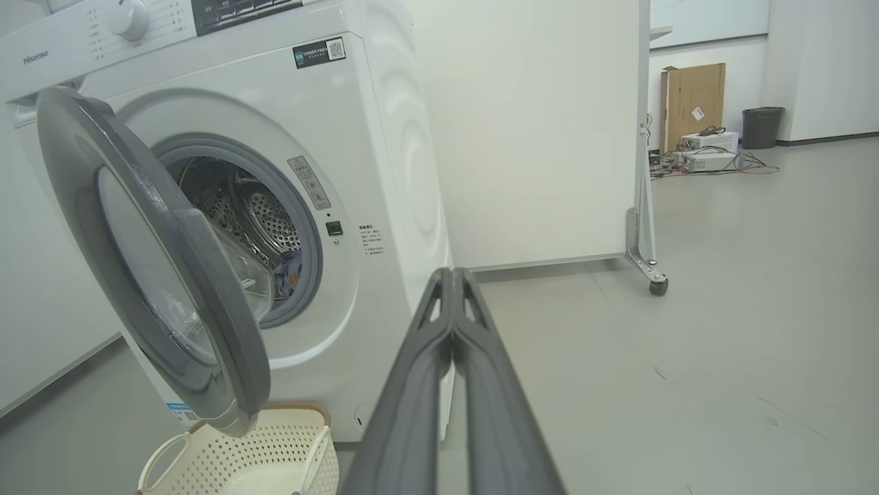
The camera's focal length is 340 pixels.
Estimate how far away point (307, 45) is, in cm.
39.2
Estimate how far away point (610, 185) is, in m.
1.039
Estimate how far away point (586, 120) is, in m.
0.966
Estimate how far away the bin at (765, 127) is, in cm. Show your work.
Real size ≈ 29.1 cm
Opposite edges: (742, 126), (779, 129)
Size in pixels = sqrt((779 - 742)^2 + (129 - 126)^2) = 37 px
Depth = focal length * real size / size in pixels = 340 * 29.1 / 37 = 267.4 cm
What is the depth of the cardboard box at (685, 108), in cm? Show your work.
Real size ≈ 51.9 cm
Opposite edges: (660, 108), (722, 109)
Size in pixels = sqrt((722 - 660)^2 + (109 - 108)^2) = 62 px
Depth = focal length * real size / size in pixels = 340 * 51.9 / 62 = 284.6 cm
